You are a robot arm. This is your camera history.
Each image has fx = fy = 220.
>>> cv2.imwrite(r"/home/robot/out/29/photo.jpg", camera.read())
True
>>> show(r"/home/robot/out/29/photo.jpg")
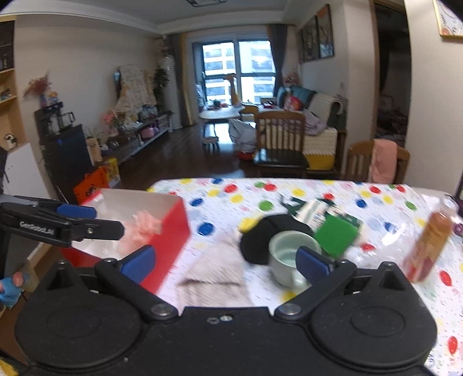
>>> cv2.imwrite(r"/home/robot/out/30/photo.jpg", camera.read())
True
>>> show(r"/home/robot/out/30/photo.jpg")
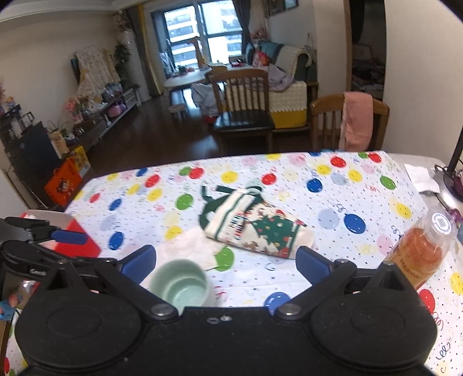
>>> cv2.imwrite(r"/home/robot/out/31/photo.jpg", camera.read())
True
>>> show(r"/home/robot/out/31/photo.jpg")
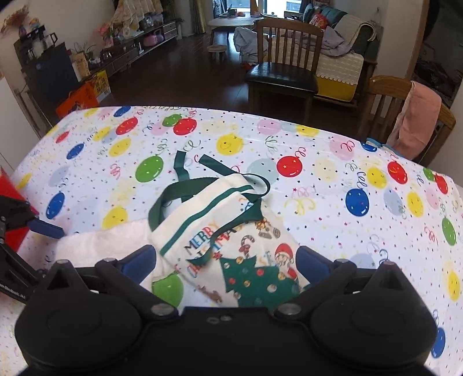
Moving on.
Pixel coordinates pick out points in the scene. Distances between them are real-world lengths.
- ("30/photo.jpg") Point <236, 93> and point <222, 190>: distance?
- 138 cm
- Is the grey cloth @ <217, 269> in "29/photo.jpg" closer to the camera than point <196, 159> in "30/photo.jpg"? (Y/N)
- Y
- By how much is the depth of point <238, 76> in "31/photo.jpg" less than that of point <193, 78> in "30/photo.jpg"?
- 86 cm
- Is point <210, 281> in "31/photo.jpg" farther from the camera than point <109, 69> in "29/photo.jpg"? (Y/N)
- N
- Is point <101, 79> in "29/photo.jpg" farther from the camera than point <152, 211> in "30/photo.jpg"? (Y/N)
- Y
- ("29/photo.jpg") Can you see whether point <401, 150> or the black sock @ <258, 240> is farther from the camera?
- Point <401, 150>
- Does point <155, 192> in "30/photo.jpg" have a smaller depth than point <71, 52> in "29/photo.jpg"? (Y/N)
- Y
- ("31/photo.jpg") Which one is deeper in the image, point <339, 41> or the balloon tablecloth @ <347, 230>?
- Point <339, 41>
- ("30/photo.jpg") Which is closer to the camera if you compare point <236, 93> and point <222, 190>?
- Point <222, 190>
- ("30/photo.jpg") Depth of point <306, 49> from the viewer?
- 161 cm
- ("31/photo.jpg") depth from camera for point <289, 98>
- 157 cm
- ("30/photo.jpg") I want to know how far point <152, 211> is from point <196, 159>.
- 155 cm
